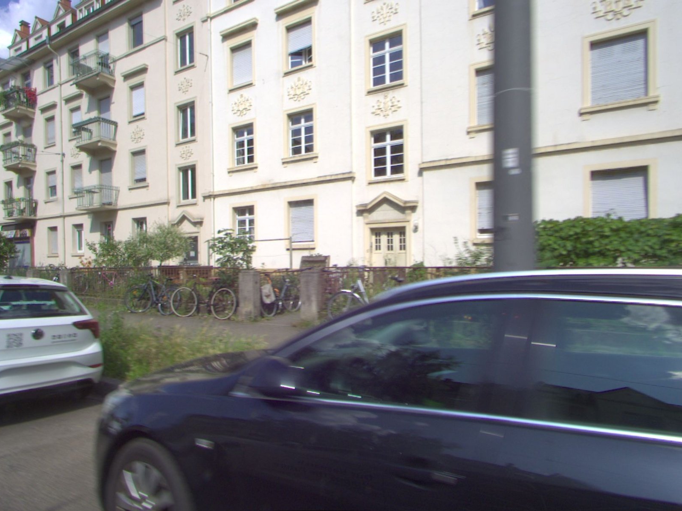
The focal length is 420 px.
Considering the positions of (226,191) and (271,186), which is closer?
(271,186)

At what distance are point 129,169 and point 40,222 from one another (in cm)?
961

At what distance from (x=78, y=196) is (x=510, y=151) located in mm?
25728

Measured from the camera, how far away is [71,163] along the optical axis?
23.5 m

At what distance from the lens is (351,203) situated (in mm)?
14665

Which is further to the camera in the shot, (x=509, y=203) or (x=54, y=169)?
(x=54, y=169)

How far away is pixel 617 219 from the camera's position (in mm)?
9450

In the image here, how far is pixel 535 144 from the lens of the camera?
11.0 feet

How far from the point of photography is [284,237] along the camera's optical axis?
16108 mm

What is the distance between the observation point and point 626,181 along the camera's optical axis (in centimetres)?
1112

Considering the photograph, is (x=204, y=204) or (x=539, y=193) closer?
(x=539, y=193)

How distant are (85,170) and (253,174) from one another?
1239 centimetres

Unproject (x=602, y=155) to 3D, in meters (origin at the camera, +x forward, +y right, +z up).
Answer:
(11.18, 6.67, 2.46)

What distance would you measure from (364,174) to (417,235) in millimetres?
2786

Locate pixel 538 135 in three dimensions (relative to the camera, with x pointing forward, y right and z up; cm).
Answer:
(338, 154, 90)

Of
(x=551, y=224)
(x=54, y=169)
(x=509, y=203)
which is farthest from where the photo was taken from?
(x=54, y=169)

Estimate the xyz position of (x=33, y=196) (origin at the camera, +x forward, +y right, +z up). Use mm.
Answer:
(26544, -20357, 3740)

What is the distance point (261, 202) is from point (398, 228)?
5.80m

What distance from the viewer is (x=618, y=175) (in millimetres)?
11206

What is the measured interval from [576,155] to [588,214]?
1.54 m

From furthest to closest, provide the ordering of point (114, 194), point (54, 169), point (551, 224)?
point (54, 169), point (114, 194), point (551, 224)

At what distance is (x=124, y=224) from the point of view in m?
21.0

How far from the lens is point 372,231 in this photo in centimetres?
1456
